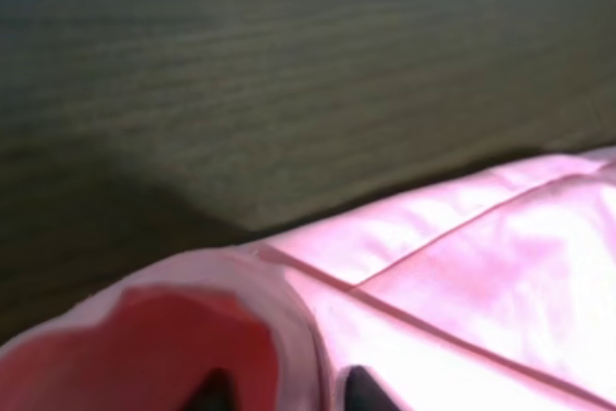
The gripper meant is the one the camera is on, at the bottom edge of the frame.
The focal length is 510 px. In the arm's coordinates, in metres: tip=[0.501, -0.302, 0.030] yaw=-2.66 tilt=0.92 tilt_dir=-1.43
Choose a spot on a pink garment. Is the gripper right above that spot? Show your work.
Pink garment: at (553, 295)
Going straight down, the gripper lands at: (226, 399)
Offset right in the picture ≈ 0.113 m
Offset up in the picture ≈ 0.037 m
Picture right, in the arm's axes = (cos(yaw), sin(yaw)) = (cos(-2.66), sin(-2.66)) = (-0.886, -0.463)
Picture up, in the arm's axes = (-sin(yaw), cos(yaw)) = (0.463, -0.886)
Move = offset right × picture right + offset up × picture up = 0.113 × (-0.886, -0.463) + 0.037 × (0.463, -0.886) = (-0.083, -0.085) m
Target = tip + move = (0.501, -0.302) + (-0.083, -0.085) = (0.418, -0.387) m
Length of the move = √((-0.083)² + (-0.085)²) = 0.119 m
Lined up (within 0.02 m)? 0.119 ≥ 0.02, so no
